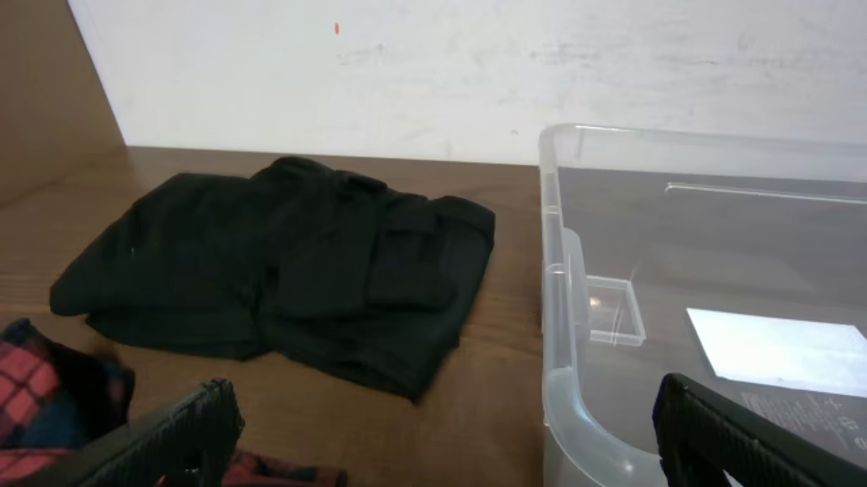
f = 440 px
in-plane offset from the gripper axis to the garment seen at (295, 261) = left by 9.9 centimetres, down by 7.5 centimetres
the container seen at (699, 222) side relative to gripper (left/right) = right
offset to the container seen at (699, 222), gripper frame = right by 20.3 centimetres, down by 6.1 centimetres, forward by 24.1 centimetres
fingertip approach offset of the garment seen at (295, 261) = 20.2 centimetres
